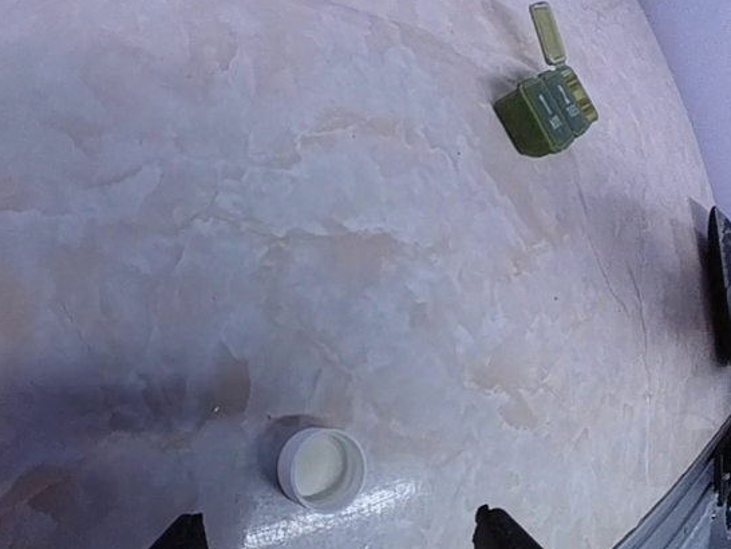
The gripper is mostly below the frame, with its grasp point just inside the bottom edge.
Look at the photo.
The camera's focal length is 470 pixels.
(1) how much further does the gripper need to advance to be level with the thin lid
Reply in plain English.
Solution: 22.4 centimetres forward.
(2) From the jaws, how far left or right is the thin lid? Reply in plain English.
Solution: My estimate is 12.6 centimetres to the right.
